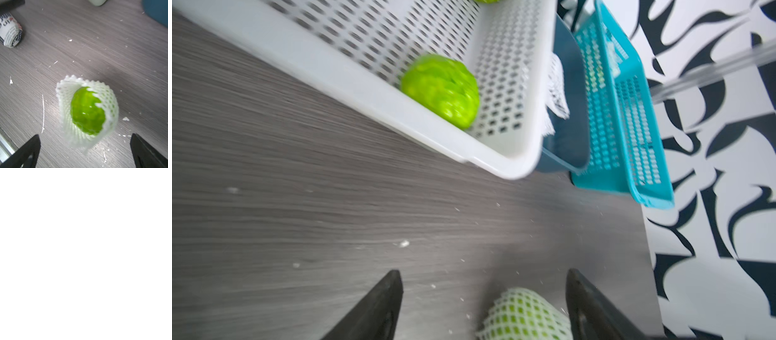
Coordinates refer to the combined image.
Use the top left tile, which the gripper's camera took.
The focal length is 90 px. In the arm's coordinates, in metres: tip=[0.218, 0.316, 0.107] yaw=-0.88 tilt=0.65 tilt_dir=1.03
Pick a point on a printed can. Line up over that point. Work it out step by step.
Printed can: pixel (6, 33)
Where the gripper would land: (99, 120)
Gap right in the image ~ -0.196 m
Gap up in the image ~ 0.167 m
Image right, in the arm's axes = (cos(yaw), sin(yaw)) = (cos(-0.88), sin(-0.88)) = (0.637, -0.771)
Image up, in the arm's axes = (-sin(yaw), cos(yaw)) = (0.771, 0.637)
Move = gap right * image right + gap up * image up = -0.196 * (0.637, -0.771) + 0.167 * (0.771, 0.637) = (0.004, 0.257) m
New position = tip + move = (0.218, 0.316) + (0.004, 0.257) = (0.222, 0.573) m
Distance to move = sqrt(0.004**2 + 0.257**2) = 0.257 m
Lined up already (within 0.02 m)? 0.257 >= 0.02, so no
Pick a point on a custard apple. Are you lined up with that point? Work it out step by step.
Custard apple: pixel (87, 110)
Where the gripper would land: (99, 120)
Gap right in the image ~ -0.005 m
Gap up in the image ~ 0.024 m
Image right, in the arm's axes = (cos(yaw), sin(yaw)) = (cos(-0.88), sin(-0.88)) = (0.637, -0.771)
Image up, in the arm's axes = (-sin(yaw), cos(yaw)) = (0.771, 0.637)
Move = gap right * image right + gap up * image up = -0.005 * (0.637, -0.771) + 0.024 * (0.771, 0.637) = (0.015, 0.019) m
New position = tip + move = (0.218, 0.316) + (0.015, 0.019) = (0.233, 0.335) m
Distance to move = sqrt(0.015**2 + 0.019**2) = 0.024 m
Lined up (within 0.02 m)? 0.024 >= 0.02, so no
